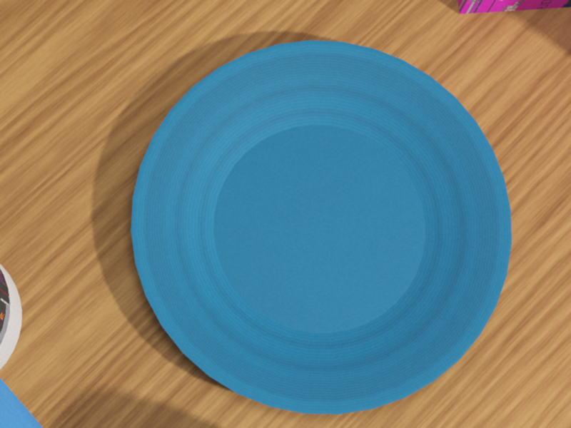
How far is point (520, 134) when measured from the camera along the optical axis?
682 mm

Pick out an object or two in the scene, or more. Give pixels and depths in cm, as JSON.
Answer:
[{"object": "plate", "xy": [321, 227], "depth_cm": 65.7}]

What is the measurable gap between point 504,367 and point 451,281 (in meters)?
0.059

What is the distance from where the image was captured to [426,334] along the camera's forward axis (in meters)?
0.638

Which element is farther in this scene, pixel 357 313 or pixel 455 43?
pixel 455 43

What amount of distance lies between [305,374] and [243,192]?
11.4cm

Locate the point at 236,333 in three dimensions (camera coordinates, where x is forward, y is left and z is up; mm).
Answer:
(633, 28, -68)

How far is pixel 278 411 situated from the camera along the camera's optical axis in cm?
63.6

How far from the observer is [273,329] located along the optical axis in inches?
25.19

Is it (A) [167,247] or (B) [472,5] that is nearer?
(A) [167,247]

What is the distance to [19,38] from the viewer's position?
0.673 m

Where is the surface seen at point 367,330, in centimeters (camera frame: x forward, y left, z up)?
(64.4, -4.7, -6.8)

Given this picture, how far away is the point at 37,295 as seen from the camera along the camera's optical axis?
64.0cm

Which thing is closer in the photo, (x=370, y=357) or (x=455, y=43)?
(x=370, y=357)

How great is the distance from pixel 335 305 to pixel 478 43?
19.0 cm

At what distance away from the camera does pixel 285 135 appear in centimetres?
66.7

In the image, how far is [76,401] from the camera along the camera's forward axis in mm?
629

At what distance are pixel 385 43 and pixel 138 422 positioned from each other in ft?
0.895
